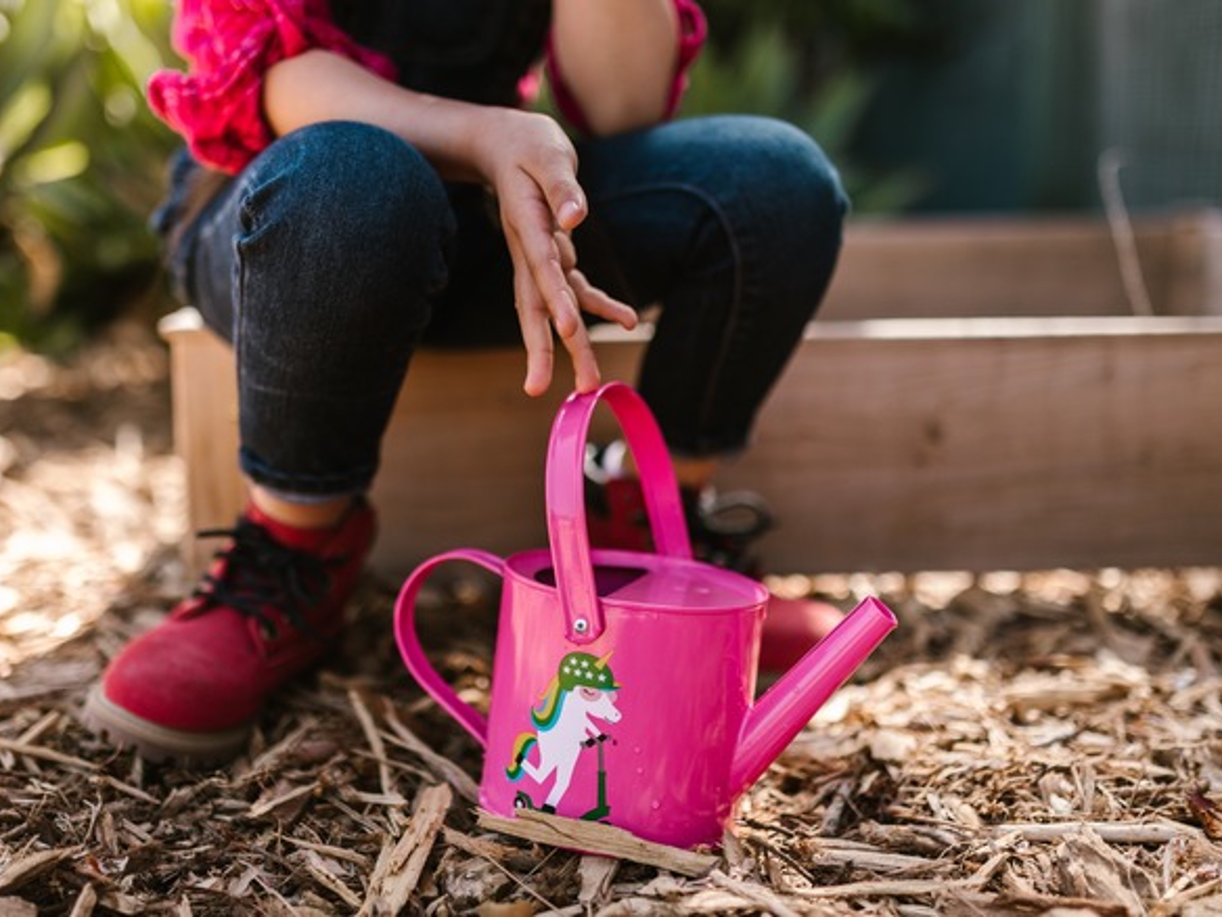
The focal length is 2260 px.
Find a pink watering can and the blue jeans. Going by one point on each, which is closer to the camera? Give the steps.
Pink watering can: pixel (630, 660), depth ~ 95.9 cm
Blue jeans: pixel (446, 281), depth ~ 107.7 cm
Compare the depths: 95.9 < 107.7
Closer: pink watering can
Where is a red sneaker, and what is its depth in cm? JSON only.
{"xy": [233, 639], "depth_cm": 112.3}
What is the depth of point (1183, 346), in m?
1.34
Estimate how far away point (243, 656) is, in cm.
112.1
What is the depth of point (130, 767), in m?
1.08
